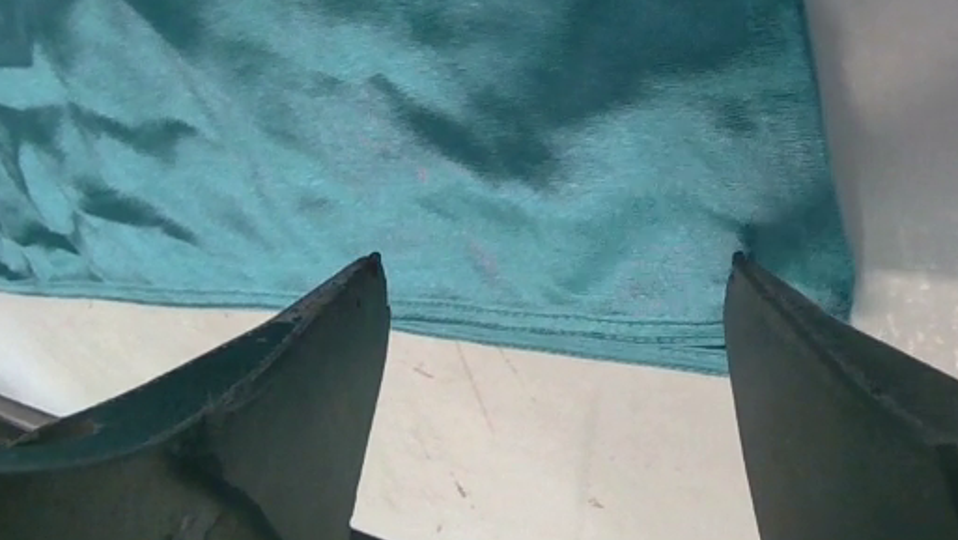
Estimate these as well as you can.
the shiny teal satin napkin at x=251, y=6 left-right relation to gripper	Left
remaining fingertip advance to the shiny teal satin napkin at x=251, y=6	6 cm
